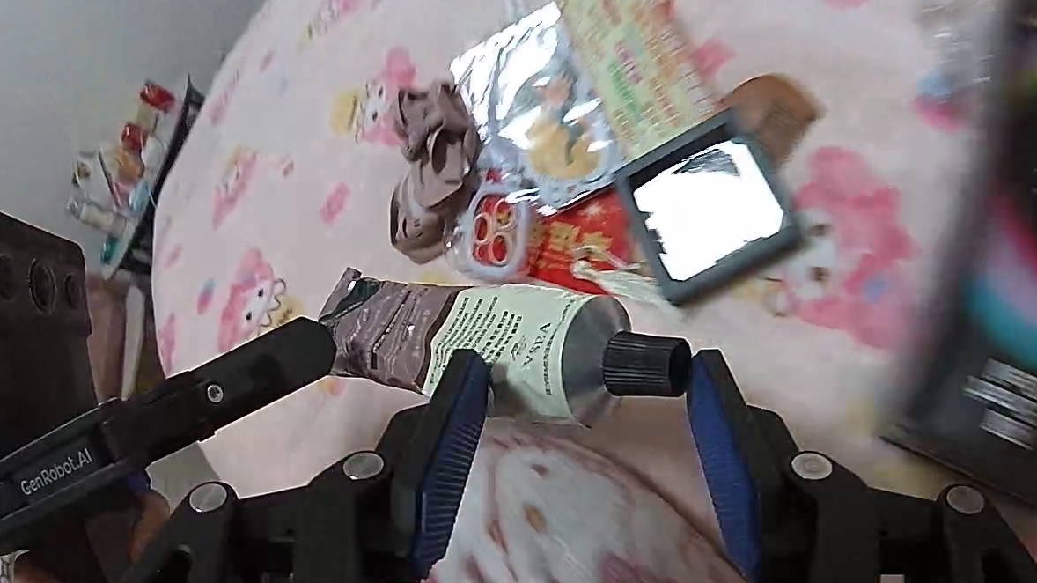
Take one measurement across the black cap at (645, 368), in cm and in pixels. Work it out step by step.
True size ≈ 1.4 cm
Endpoints: (642, 396), (650, 334)
Apparent size = sqrt((650 - 642)^2 + (396 - 334)^2) = 63 px
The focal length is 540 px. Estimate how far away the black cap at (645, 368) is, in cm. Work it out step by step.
Depth = focal length * true size / apparent size = 540 * 1.4 / 63 = 12.0 cm
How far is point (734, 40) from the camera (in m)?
0.28
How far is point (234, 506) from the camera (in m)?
0.06
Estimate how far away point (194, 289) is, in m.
0.42
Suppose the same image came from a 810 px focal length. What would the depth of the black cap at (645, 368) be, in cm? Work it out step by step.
Depth = focal length * true size / apparent size = 810 * 1.4 / 63 = 18.0 cm
